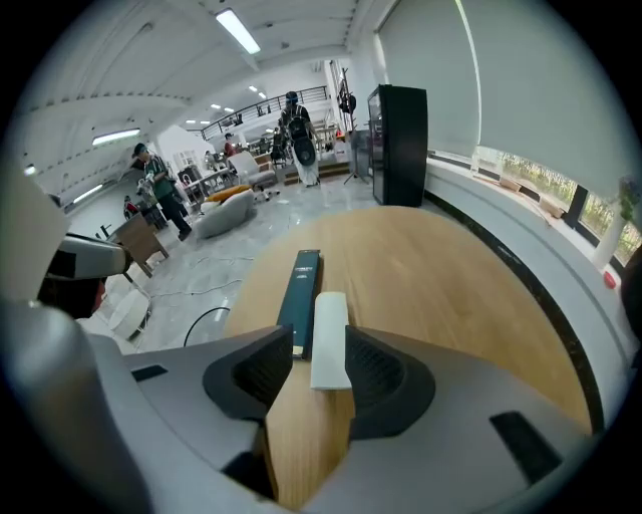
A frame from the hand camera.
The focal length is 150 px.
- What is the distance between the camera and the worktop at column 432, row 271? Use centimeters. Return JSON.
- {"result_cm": 21.1}
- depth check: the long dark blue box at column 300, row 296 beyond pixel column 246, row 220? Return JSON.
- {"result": false}
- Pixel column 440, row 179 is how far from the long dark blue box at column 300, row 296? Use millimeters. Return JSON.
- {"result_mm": 1589}
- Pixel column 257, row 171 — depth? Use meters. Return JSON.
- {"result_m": 2.335}
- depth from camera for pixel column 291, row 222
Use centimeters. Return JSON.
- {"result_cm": 149.3}
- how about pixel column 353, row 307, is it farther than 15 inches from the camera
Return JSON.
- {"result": false}
